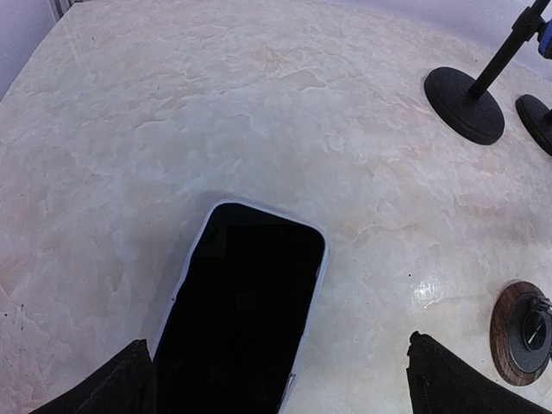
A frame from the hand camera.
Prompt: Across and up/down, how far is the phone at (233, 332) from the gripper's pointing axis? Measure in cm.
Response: left: 2.6, then down: 4.9

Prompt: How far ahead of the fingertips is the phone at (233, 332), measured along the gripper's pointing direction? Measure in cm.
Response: 5.3

